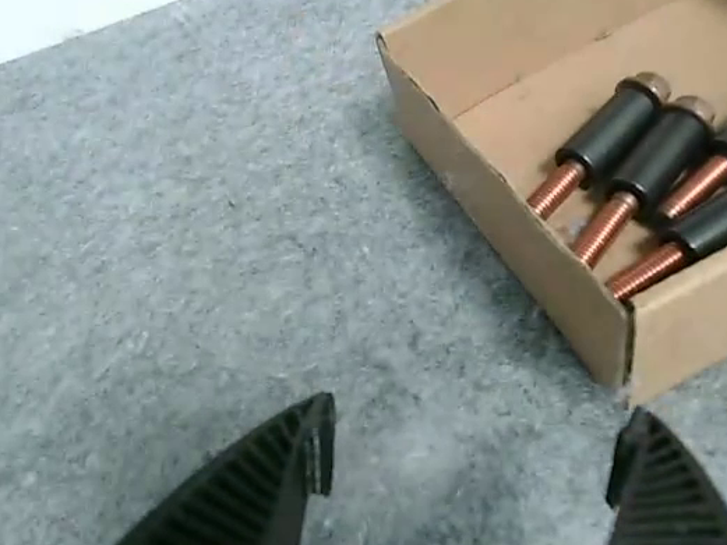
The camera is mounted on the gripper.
Which object lies further away from the lens, the box seen at [522, 21] or the point at [497, 243]?
Answer:
the box seen at [522, 21]
Which object lies further away from the lens, the point at [459, 403] or the point at [183, 75]?
Answer:
the point at [183, 75]
Which object lies further away from the lens, the point at [535, 496] or the point at [253, 149]?
Answer:
the point at [253, 149]
What is the Euclidean distance between the box seen at [522, 21] and the point at [193, 212]? Don't use digits.
Answer:
six inches
Checking: how far is the point at [500, 105] from my camera right now? Don't use digits.
Answer:
ten inches
Is distance camera to the point at [193, 212] smaller than 20 inches?
Answer:
yes
